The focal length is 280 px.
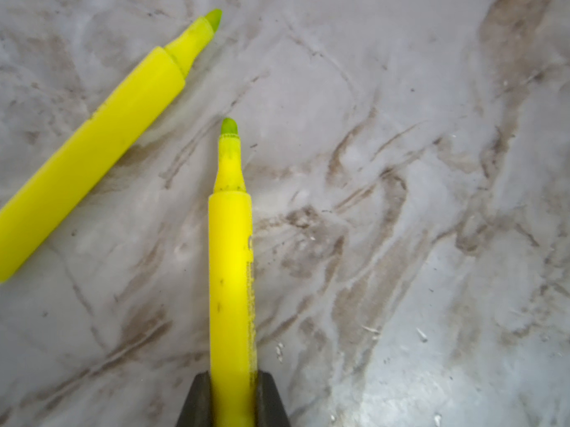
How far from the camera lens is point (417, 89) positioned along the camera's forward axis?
122mm

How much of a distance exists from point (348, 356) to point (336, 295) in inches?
0.79

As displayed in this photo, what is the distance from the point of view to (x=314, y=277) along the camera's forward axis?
4.10 inches

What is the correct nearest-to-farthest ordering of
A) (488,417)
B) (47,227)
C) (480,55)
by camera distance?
(47,227)
(488,417)
(480,55)

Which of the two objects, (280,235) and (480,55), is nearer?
(280,235)

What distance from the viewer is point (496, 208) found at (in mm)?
119

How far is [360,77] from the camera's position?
119mm

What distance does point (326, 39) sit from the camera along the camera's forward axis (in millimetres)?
119

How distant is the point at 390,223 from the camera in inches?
4.41

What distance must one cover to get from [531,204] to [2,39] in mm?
211

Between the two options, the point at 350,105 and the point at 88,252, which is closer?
the point at 88,252

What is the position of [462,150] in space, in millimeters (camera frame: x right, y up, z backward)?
(65, 21, -121)

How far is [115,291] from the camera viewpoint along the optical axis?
0.300ft

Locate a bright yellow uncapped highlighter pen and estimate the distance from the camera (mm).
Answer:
[231, 273], 86 mm

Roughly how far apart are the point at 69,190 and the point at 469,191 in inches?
5.64

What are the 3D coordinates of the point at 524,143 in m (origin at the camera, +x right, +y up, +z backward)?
(0.088, 0.024, -0.125)

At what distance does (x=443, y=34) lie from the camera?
12.7 centimetres

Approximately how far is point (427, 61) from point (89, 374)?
0.550 feet
